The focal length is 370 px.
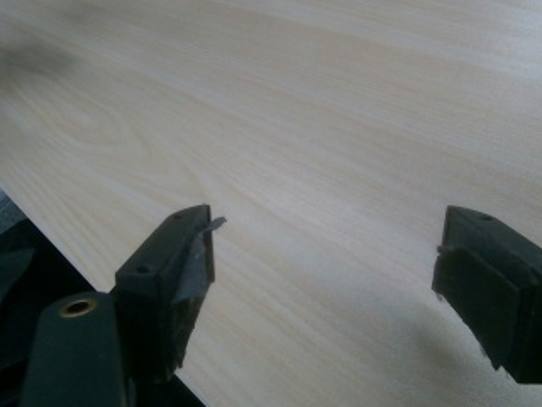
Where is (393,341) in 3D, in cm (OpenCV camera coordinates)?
(4.1, 4.6, 12.1)

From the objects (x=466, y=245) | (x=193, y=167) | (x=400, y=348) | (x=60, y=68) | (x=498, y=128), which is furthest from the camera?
(x=60, y=68)

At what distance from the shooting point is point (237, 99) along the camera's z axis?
8.19 inches

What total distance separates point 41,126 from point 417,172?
0.24m

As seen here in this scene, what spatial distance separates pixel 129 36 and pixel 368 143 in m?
0.21

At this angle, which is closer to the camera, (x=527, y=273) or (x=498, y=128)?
(x=527, y=273)

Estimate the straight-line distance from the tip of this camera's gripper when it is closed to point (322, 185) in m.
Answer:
0.05

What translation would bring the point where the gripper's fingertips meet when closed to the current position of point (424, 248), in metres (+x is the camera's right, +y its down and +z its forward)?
(0.042, 0.010, 0.022)

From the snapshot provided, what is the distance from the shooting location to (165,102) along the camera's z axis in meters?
0.23

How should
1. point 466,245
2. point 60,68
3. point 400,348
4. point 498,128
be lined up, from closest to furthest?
point 466,245
point 400,348
point 498,128
point 60,68

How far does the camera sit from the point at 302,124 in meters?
0.18

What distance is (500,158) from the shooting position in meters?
0.14

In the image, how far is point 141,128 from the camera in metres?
0.22

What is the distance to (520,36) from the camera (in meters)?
0.17

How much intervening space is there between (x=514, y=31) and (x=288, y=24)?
0.13m

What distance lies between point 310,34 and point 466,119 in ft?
0.36

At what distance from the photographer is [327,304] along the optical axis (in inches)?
5.27

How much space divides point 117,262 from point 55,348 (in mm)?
121

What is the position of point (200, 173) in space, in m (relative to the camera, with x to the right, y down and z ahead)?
(-0.035, -0.015, 0.186)

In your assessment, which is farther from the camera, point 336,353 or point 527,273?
point 336,353

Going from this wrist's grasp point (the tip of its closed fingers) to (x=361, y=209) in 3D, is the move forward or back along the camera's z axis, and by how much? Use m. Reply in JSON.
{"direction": "forward", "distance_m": 0.038}

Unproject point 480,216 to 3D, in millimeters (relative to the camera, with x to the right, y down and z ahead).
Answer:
(50, 3, 85)

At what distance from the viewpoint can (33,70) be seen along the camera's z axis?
0.29m

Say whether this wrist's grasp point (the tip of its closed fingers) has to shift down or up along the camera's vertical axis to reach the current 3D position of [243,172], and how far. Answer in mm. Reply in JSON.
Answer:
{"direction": "up", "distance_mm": 22}

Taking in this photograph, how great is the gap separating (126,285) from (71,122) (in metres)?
0.21

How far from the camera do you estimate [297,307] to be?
137mm

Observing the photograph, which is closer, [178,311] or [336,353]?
[178,311]
